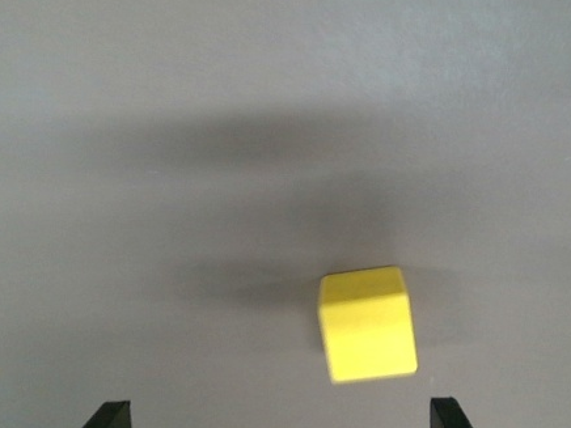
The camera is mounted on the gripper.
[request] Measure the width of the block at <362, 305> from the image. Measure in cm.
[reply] My estimate is 4.8 cm.
